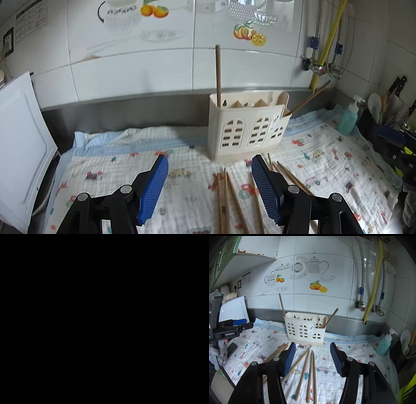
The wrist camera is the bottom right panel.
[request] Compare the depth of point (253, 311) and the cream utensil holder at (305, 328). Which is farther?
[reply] point (253, 311)
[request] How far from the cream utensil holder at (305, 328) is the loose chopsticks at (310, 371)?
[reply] 18.2 centimetres
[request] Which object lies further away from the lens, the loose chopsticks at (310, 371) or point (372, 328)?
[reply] point (372, 328)
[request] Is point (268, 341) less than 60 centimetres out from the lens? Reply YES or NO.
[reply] YES
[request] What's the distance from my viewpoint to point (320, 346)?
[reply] 38.6 centimetres
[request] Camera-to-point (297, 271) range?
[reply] 37.5 centimetres
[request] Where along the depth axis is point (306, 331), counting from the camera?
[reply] 35.2 centimetres
